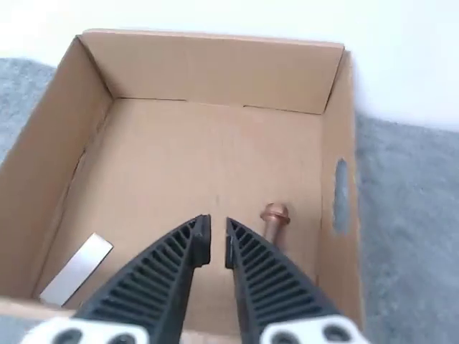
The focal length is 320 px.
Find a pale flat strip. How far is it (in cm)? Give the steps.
Location: (74, 269)
Endpoints: (66, 263), (86, 280)
Size in pixels = √((86 - 66)² + (280 - 263)²) = 26 px
Actual size ≈ 1.8 cm
Distance = focal length · actual size / size in pixels = 320 · 1.8 / 26 = 22.2 cm
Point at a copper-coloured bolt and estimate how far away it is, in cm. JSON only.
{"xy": [273, 215], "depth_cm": 21.9}
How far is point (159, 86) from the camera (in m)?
0.261
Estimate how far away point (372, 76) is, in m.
0.249
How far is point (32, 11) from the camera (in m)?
0.265
